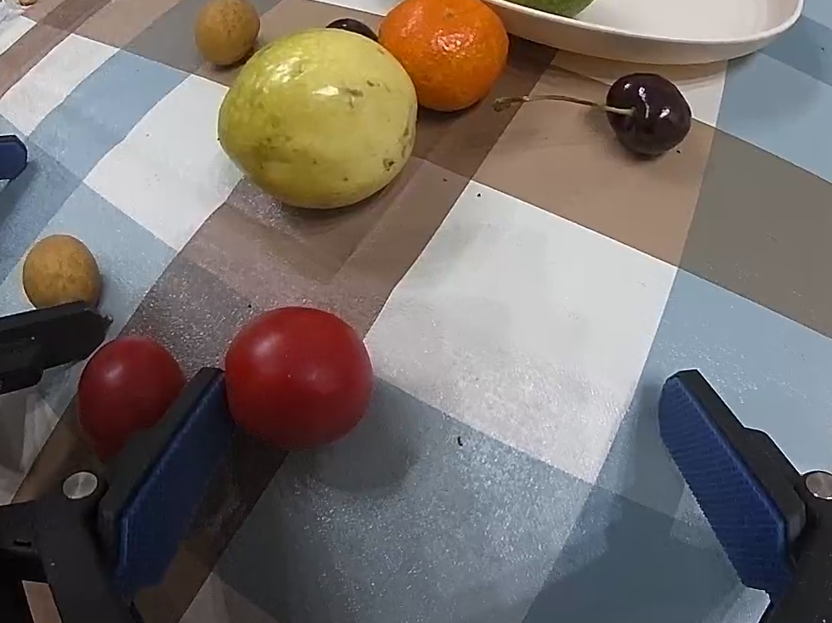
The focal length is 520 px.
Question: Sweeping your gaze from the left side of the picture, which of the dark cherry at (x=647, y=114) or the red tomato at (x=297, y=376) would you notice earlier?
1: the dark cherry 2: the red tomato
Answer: 2

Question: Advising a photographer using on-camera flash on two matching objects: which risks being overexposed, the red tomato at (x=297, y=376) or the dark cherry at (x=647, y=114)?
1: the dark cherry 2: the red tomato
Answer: 2

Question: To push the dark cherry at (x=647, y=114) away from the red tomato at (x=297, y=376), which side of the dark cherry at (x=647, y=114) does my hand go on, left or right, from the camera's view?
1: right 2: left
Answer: 2

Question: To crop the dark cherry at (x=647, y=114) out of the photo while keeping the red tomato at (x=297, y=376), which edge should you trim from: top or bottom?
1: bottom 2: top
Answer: 2

